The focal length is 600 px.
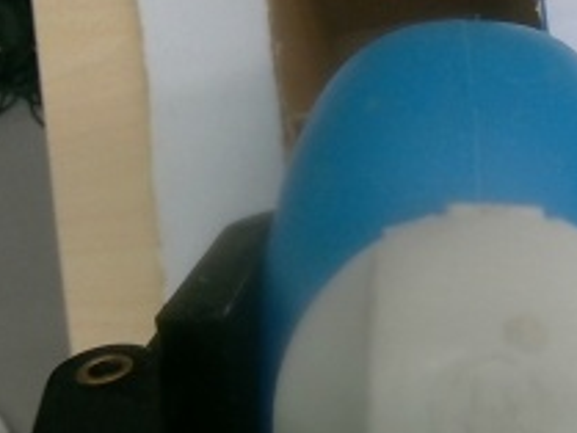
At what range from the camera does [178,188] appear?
42.4 cm

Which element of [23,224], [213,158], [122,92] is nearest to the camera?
[213,158]

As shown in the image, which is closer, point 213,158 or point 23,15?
point 213,158

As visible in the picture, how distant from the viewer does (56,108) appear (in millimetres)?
467

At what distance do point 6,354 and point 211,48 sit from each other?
103.3 cm

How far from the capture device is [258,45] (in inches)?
16.16

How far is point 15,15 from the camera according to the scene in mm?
1308

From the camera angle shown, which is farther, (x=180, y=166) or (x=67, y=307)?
(x=67, y=307)

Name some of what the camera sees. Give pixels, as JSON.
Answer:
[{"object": "white cap", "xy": [498, 387]}]

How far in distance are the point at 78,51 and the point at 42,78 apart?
0.036 meters

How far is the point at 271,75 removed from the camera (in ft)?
1.334

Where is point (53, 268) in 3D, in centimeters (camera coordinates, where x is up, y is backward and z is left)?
(-10.2, -123.9, 44.0)

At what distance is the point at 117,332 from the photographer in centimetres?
43.7

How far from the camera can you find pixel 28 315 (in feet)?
4.092

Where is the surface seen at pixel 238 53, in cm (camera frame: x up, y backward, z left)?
(10.8, -41.4, 3.1)

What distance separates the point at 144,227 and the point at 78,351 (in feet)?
0.327

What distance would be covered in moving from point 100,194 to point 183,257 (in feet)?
0.263

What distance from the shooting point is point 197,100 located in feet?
1.384
